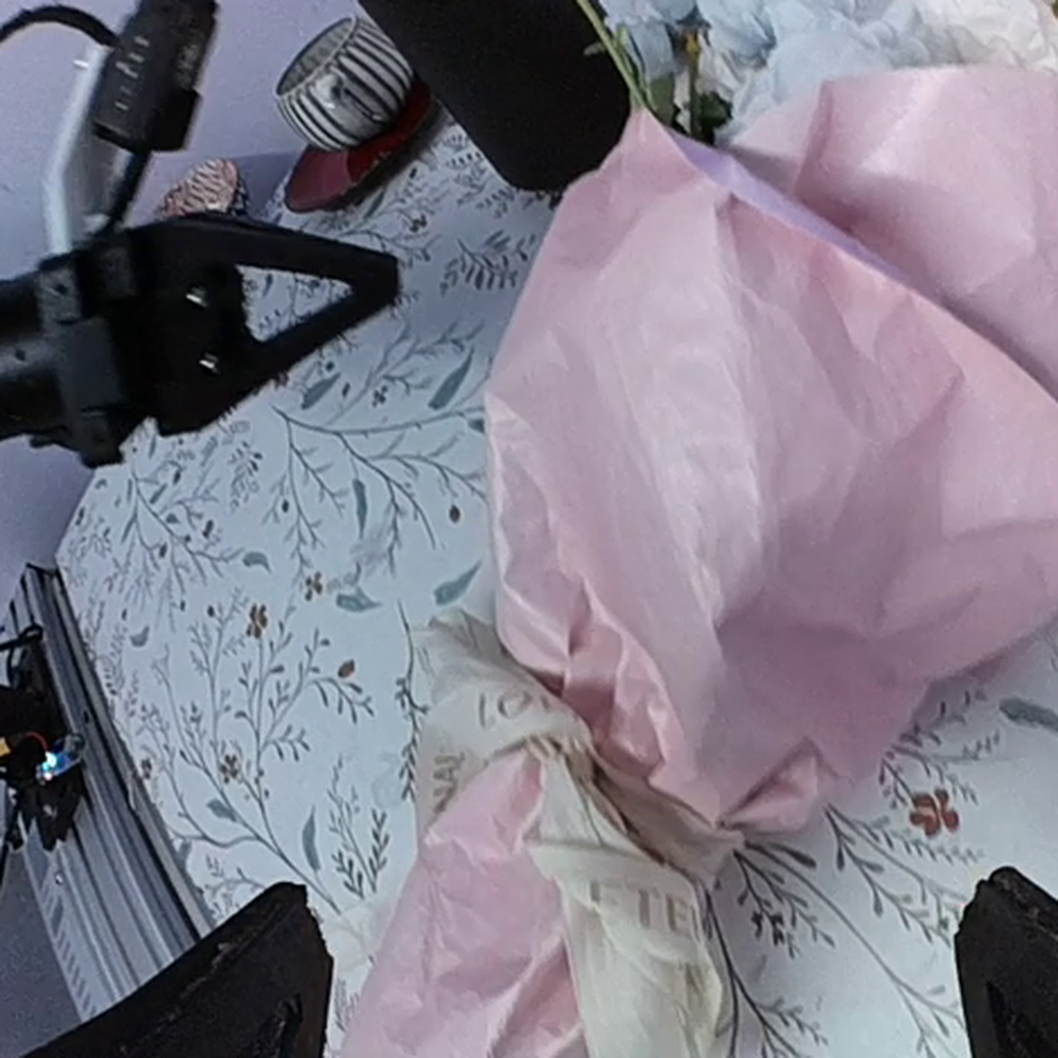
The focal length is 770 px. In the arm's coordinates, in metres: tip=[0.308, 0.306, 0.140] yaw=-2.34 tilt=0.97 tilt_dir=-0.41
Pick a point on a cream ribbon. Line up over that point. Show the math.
Cream ribbon: pixel (637, 923)
Going straight down, the gripper lands at: (851, 892)
Error right in the picture ≈ -0.028 m
Error up in the picture ≈ -0.002 m
Picture right, in the arm's axes = (cos(yaw), sin(yaw)) = (cos(-2.34), sin(-2.34)) = (-0.696, -0.718)
Picture up, in the arm's axes = (-sin(yaw), cos(yaw)) = (0.718, -0.696)
Move = error right × picture right + error up × picture up = -0.028 × (-0.696, -0.718) + (-0.002) × (0.718, -0.696) = (0.018, 0.021) m
Goal = tip + move = (0.308, 0.306) + (0.018, 0.021) = (0.326, 0.327) m
Distance to move = √(0.018² + 0.021²) = 0.028 m
Already lined up (within 0.02 m)? 0.028 ≥ 0.02, so no
